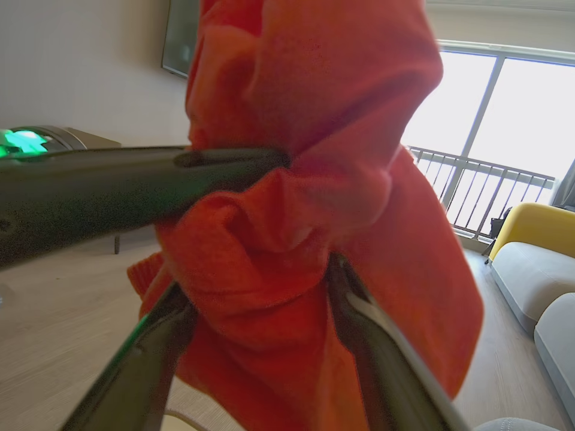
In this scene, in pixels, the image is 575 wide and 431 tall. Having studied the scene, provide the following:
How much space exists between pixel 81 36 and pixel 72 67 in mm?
139

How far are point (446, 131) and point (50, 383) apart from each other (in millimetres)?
3773

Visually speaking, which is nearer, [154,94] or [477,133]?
[154,94]

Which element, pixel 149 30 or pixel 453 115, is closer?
pixel 149 30

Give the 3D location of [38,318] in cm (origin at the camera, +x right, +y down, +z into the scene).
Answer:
(-73.8, 30.7, 81.9)

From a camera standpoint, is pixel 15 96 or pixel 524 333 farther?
pixel 524 333

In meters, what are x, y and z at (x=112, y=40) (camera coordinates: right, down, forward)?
(-0.818, -0.824, 1.323)

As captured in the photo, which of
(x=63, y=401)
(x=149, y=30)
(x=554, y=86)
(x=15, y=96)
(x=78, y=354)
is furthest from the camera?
(x=554, y=86)

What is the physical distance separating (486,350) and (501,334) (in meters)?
0.27

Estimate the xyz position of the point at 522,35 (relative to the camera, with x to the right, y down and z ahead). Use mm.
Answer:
(2156, -1659, 2813)

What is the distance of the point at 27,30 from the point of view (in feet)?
3.47

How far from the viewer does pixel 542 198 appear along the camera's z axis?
3.05 meters

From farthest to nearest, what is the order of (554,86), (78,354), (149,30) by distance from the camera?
(554,86)
(149,30)
(78,354)

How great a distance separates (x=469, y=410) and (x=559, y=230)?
1.97 metres

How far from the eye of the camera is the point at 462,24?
118.32 inches

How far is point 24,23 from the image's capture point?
1.04 metres

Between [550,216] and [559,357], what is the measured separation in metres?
1.55

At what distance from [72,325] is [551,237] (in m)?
2.94

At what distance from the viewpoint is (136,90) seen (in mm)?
1487

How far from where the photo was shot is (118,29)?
1.33m

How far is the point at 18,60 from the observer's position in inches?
41.94

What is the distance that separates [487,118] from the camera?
3.18 m

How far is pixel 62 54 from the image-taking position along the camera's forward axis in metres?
1.18
